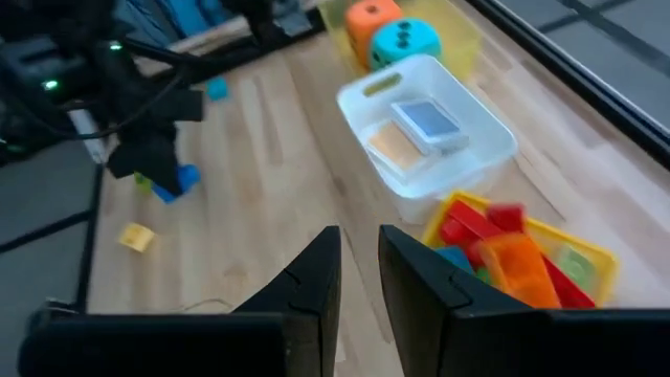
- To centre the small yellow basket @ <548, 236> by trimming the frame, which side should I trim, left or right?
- left
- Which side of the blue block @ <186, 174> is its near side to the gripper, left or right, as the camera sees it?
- right
